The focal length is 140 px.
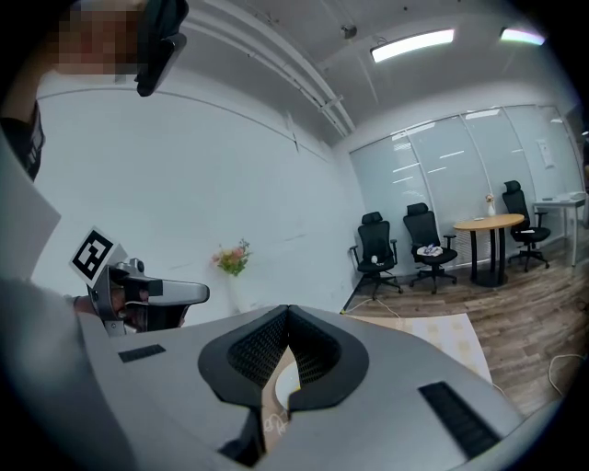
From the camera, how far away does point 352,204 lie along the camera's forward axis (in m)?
2.338

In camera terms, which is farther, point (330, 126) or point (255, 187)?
point (330, 126)

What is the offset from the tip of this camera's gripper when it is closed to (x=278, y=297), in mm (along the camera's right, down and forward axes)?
(-88, 357, 784)

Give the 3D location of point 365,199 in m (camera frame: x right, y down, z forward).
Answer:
(1.272, -0.649, 2.225)

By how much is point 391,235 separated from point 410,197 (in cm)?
69.2

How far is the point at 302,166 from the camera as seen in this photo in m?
1.462

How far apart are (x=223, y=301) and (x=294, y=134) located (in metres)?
1.845

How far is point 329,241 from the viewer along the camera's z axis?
5.202 ft

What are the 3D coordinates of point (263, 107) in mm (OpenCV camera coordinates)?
(-316, -1419, 1192)

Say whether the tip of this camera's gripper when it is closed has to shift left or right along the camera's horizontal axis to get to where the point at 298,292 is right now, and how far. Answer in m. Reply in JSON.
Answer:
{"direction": "right", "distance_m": 0.054}

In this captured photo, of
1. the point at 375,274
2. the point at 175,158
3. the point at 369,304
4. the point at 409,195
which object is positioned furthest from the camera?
the point at 375,274

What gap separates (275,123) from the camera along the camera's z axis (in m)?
1.272

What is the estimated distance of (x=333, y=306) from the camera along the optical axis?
4.599ft

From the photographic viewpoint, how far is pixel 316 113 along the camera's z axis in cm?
219.4

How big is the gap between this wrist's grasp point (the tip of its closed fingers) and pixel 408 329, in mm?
418

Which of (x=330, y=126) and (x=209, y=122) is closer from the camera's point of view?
(x=209, y=122)

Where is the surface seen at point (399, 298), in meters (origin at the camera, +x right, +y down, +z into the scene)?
(1.349, 0.782, 1.420)

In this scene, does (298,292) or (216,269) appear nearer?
(216,269)

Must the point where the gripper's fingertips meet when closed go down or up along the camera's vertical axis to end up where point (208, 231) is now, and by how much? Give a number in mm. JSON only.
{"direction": "up", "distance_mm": 79}

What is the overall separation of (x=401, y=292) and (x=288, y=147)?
89.18 inches

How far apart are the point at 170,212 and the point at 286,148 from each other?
4.054 ft

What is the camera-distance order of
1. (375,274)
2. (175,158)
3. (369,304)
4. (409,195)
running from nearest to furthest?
(175,158) → (369,304) → (409,195) → (375,274)

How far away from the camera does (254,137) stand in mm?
1004

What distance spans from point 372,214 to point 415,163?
1120mm

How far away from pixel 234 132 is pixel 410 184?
245.3 centimetres

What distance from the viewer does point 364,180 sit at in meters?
2.197

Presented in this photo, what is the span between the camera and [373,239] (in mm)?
2032
